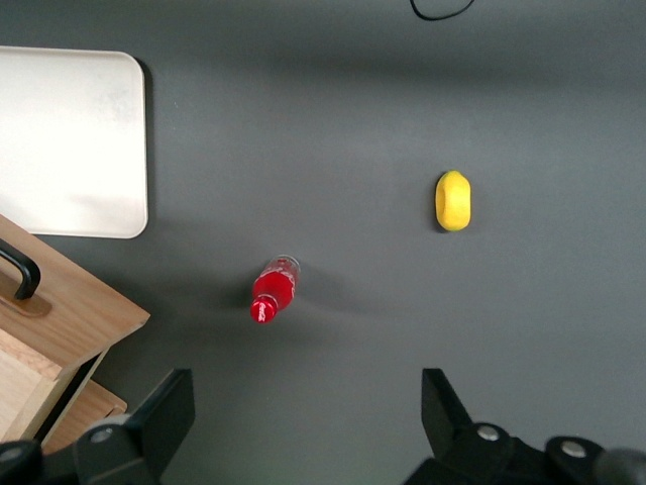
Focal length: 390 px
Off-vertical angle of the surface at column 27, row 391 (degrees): 76 deg
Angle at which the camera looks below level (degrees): 81 deg
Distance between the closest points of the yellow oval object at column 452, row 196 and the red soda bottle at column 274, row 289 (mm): 211mm
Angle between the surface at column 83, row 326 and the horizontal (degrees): 84 deg
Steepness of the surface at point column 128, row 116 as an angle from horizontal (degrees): 0 deg
